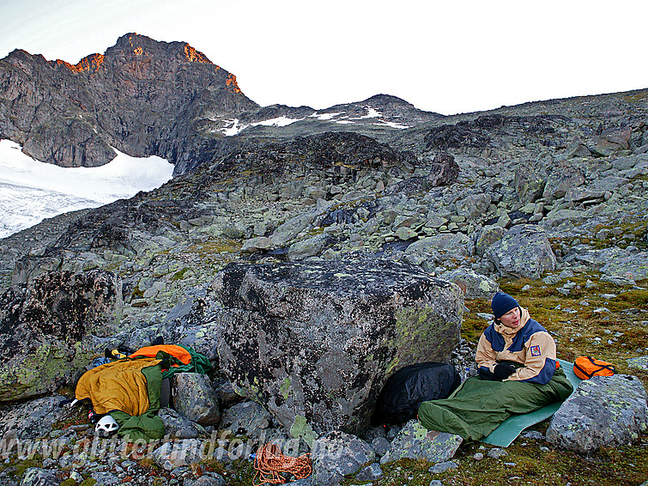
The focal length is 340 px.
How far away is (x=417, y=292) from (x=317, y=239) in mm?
13957

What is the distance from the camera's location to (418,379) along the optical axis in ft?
14.3

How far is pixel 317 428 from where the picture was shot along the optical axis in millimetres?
4480

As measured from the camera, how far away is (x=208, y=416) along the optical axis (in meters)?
5.11

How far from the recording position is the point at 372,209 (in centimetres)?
2204

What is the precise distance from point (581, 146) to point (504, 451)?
23004 mm

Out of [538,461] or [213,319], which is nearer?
[538,461]

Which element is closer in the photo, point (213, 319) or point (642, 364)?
point (642, 364)

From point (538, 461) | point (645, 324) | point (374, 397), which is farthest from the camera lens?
point (645, 324)

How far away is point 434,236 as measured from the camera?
15183 mm

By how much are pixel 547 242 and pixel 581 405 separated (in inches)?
320

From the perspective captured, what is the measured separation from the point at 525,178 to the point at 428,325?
1496 centimetres

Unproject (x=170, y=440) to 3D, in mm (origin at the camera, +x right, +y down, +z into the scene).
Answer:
(-2054, 2638, 4518)

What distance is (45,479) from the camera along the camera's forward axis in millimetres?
3556

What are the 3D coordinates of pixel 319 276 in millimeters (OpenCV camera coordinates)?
(-69, 503, 5086)

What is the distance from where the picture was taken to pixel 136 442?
434 cm

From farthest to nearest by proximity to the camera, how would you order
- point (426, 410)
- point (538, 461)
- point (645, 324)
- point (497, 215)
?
point (497, 215) > point (645, 324) > point (426, 410) > point (538, 461)

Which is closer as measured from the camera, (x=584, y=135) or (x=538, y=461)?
(x=538, y=461)

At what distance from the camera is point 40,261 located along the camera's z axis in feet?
69.4

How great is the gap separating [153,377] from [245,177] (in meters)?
33.6

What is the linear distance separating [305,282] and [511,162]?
31087mm

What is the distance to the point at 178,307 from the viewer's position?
9.30 metres

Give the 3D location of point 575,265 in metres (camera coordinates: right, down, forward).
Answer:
(7.09, 0.64, 9.82)
